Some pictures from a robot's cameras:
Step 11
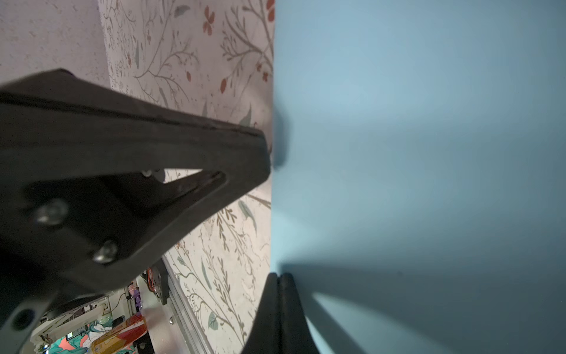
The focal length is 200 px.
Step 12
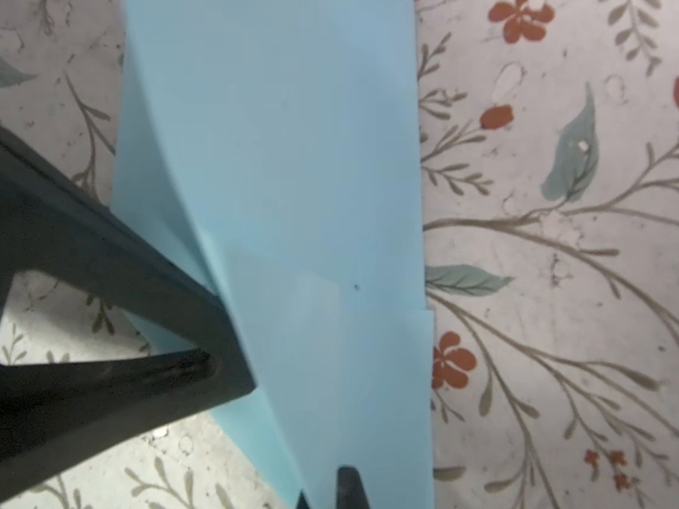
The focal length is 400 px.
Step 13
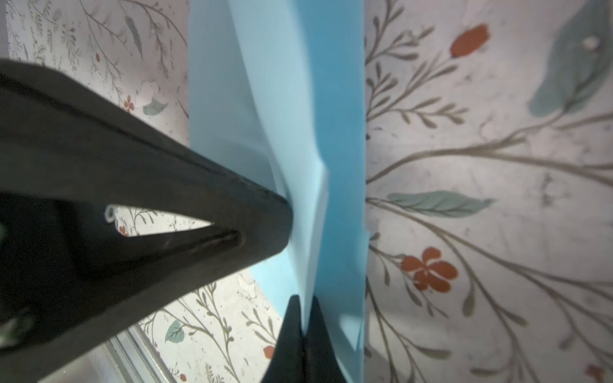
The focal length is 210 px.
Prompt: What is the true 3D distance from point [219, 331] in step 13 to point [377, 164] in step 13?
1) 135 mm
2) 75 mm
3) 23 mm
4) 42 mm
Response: 1)

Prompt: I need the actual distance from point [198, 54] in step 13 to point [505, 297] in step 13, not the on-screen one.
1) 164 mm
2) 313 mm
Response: 1)

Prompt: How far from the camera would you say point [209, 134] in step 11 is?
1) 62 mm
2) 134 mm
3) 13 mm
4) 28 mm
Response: 1)

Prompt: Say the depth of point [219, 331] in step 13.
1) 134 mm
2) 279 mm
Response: 1)

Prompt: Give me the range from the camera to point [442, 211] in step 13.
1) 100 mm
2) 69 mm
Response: 2)

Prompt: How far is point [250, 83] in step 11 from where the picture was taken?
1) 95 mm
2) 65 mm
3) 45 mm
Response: 1)

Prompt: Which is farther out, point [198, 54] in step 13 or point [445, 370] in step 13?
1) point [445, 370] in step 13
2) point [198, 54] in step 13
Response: 2)

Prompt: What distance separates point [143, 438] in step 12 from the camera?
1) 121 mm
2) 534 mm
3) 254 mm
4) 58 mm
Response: 1)

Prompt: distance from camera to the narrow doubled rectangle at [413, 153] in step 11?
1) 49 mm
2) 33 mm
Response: 1)

